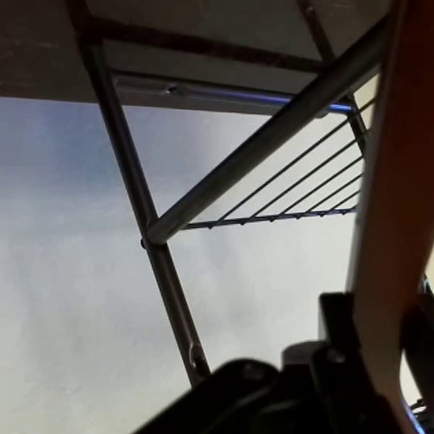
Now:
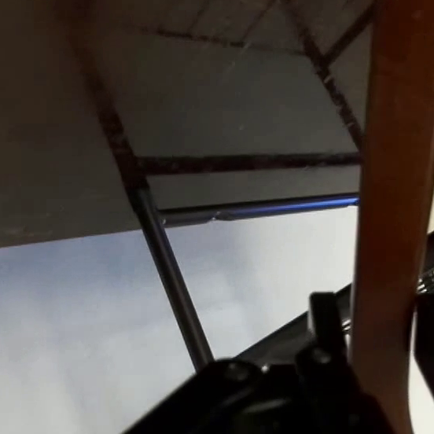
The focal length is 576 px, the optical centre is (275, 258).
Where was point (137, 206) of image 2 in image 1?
[88, 61]
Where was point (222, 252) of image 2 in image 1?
[187, 171]
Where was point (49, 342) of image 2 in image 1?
[4, 234]
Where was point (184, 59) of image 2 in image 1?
out of view
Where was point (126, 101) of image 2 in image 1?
out of view
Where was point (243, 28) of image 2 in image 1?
out of view
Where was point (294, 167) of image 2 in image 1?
[254, 54]
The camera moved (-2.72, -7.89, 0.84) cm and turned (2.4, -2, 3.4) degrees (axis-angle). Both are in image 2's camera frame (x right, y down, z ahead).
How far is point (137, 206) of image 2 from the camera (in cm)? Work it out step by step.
In image 1: (88, 61)
Lens distortion: small
Without the rotation = (88, 61) rotated by (-2.4, 2, -3.4) degrees = (102, 100)
Shift in y = 100 - 206 = -106 px
Pixels from centre = 100 - 258 = -158 px
Depth = (focal length * move down - pixels from centre * move ahead) / shift = (576 * (-7.89) - (-158) * 0.84) / (-106) = (-4544.64 - (-132.72)) / (-106) = -4411.92 / (-106) = 41.6 cm
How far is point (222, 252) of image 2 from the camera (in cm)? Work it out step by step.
In image 1: (187, 171)
Lens distortion: small
Without the rotation = (187, 171) rotated by (-2.4, 2, -3.4) degrees = (204, 201)
Shift in y = 201 - 252 = -51 px
Pixels from centre = 201 - 258 = -57 px
Depth = (focal length * move down - pixels from centre * move ahead) / shift = (576 * (-7.89) - (-57) * 0.84) / (-51) = (-4544.64 - (-47.88)) / (-51) = -4496.76 / (-51) = 88.2 cm
